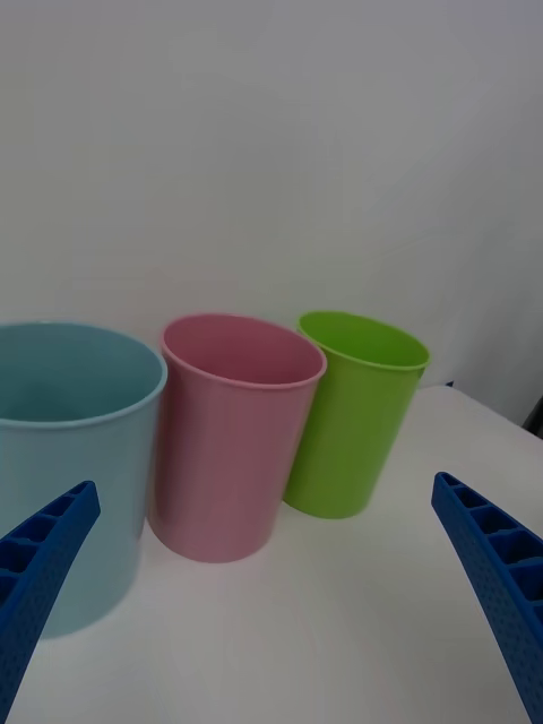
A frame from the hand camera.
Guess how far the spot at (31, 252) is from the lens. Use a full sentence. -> In this image, the depth of the spot at (31, 252) is roughly 44.1 cm.
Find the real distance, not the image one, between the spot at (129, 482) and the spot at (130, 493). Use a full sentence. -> The direct distance between the spot at (129, 482) and the spot at (130, 493) works out to 1.4 cm.
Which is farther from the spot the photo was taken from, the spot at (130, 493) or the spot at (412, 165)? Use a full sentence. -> Seen from the camera, of the spot at (130, 493) and the spot at (412, 165) the further one is the spot at (412, 165).
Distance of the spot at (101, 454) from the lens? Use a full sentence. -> Relative to the camera, the spot at (101, 454) sits at a depth of 30.2 cm.
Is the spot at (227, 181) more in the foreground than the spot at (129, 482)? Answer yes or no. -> No.
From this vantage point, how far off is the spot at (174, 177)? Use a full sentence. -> In this image, the depth of the spot at (174, 177) is roughly 48.4 cm.
